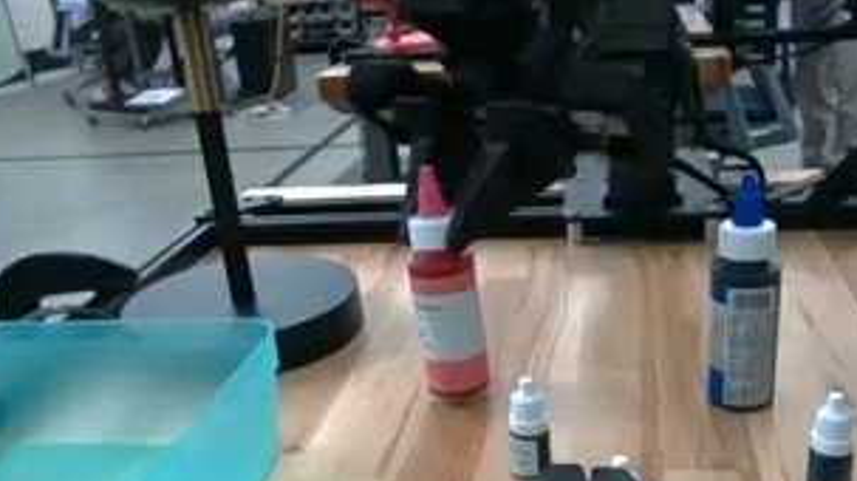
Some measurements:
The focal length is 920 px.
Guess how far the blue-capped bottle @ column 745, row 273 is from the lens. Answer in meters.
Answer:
About 0.443 meters
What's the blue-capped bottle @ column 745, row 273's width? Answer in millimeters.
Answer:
About 33 millimeters
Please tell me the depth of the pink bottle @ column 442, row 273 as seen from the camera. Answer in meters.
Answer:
About 0.473 meters
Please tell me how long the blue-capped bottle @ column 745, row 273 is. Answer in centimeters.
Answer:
About 11.9 centimeters
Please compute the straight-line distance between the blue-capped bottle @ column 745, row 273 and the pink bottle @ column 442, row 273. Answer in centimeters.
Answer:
About 15.2 centimeters
